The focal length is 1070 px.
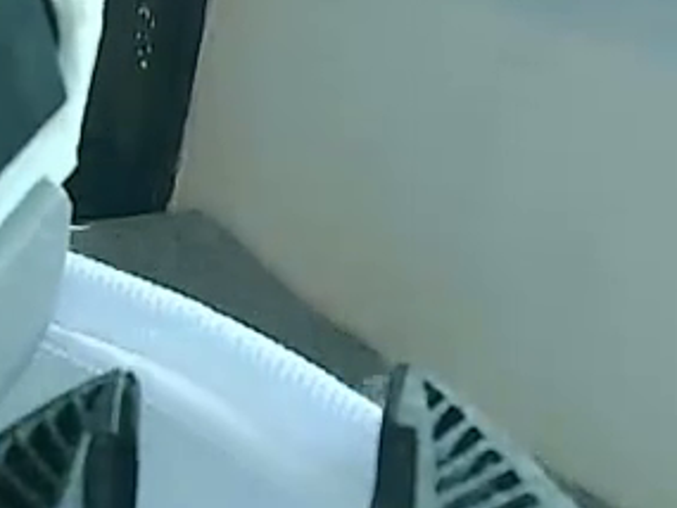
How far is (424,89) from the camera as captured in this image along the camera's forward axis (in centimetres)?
57.1

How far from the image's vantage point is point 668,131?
1.569 feet

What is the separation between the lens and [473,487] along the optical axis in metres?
0.11

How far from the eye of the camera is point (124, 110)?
2.296 feet

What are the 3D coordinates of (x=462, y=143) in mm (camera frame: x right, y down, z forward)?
(63, -57, 556)

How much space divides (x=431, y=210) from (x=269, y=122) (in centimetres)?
13.7

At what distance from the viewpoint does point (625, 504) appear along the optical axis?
1.664 feet

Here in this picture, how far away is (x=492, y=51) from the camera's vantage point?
537mm

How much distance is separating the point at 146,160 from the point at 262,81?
0.12m

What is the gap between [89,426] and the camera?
114mm

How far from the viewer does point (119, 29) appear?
0.67 meters

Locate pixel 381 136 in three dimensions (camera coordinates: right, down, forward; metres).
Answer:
(0.024, -0.065, 0.595)

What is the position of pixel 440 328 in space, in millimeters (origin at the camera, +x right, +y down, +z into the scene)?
(53, 39, 576)

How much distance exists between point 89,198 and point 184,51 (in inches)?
4.69

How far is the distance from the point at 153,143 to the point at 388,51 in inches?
8.24

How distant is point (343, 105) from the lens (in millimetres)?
612

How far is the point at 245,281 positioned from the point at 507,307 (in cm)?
18.7

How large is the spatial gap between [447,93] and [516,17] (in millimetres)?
55
